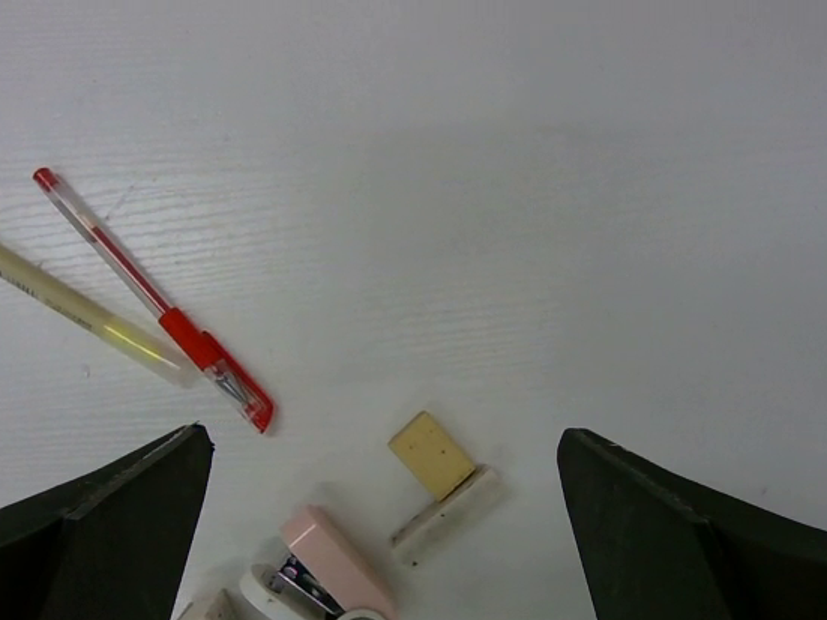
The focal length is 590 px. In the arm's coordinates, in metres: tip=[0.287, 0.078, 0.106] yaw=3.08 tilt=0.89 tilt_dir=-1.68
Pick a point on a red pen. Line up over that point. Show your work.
Red pen: at (197, 344)
Spot straight below the gripper: (371, 415)
Gap right in the image ≈ -0.073 m
Gap up in the image ≈ 0.031 m
Image right, in the arm's axes = (cos(yaw), sin(yaw)) = (cos(3.08), sin(3.08)) = (-0.998, 0.062)
Image up, in the arm's axes = (-sin(yaw), cos(yaw)) = (-0.062, -0.998)
Move = gap right × image right + gap up × image up = -0.073 × (-0.998, 0.062) + 0.031 × (-0.062, -0.998) = (0.071, -0.035) m
Target = tip + move = (0.287, 0.078) + (0.071, -0.035) = (0.358, 0.043) m
Length of the move = √(0.071² + (-0.035)²) = 0.079 m
Lined up to begin with (within 0.02 m)? 0.079 ≥ 0.02, so no
